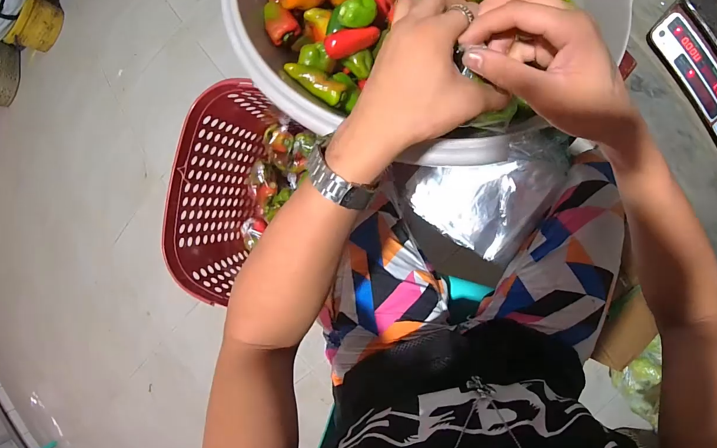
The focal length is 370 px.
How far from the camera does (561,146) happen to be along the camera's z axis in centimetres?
48.1

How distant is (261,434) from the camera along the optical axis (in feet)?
0.736

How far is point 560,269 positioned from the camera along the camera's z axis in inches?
17.58

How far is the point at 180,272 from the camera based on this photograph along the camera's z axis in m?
0.679

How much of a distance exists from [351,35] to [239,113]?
0.441 m

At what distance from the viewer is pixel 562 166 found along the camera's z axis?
0.485 meters

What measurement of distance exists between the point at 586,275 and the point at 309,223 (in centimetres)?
38.5

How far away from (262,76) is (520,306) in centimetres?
45.3

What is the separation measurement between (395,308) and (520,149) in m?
0.291

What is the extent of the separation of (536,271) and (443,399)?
0.855 feet

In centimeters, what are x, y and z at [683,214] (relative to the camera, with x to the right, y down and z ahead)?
(24.9, 0.1, 19.7)

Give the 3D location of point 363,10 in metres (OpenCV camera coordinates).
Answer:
(0.002, -0.258, 0.388)

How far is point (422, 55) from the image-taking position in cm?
23.1

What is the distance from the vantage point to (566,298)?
0.429 m

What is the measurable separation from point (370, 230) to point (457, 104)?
28.1cm

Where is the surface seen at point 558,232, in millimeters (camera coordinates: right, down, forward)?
(287, 18, 470)

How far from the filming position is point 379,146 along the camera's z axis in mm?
248

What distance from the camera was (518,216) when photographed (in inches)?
20.51
